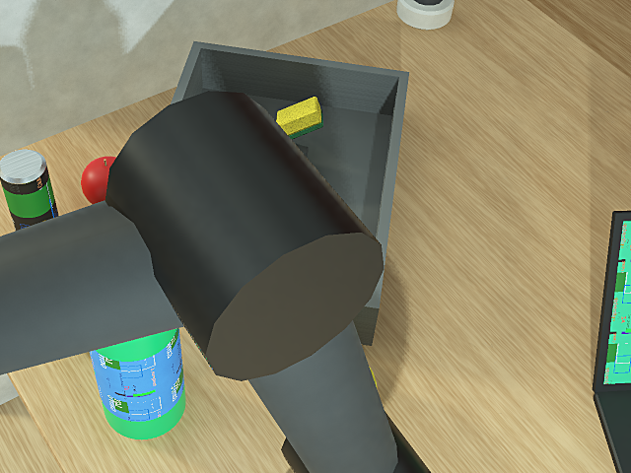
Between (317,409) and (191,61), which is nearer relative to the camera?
(317,409)

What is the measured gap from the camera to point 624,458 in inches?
38.31

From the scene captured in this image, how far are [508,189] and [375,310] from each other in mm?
328

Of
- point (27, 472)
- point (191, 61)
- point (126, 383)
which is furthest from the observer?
point (27, 472)

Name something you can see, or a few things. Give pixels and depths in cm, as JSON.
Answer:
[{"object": "can", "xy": [27, 188], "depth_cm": 102.0}, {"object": "sponge", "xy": [301, 118], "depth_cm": 115.6}]

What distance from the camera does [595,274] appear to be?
1.145 metres

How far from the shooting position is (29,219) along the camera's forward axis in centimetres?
105.8

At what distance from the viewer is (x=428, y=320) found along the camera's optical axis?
3.562 feet

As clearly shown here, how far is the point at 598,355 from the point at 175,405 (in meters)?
0.461

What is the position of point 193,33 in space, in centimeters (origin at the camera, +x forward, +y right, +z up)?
(155.2, -20.6, 34.2)

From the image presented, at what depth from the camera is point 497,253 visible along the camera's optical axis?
1.157 meters

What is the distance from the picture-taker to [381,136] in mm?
1275

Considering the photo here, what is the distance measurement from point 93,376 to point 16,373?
84mm

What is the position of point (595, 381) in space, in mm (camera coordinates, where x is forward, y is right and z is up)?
(1022, 311, -162)

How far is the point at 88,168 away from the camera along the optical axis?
113.3 cm

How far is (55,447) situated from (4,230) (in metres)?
0.311

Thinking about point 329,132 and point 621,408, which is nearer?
point 621,408

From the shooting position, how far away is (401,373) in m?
1.037
